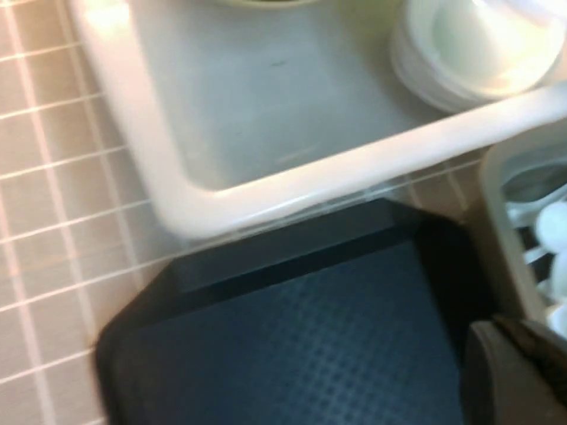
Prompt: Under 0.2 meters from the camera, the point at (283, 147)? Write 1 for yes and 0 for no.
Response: 0

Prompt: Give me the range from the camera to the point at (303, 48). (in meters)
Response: roughly 0.49 meters

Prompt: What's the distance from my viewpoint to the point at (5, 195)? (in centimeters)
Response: roughly 42 centimeters

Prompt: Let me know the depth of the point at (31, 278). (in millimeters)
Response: roughly 401 millimeters

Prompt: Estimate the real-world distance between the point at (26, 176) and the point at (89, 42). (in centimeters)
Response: roughly 17 centimeters

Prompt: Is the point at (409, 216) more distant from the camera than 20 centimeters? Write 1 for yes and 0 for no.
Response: 1

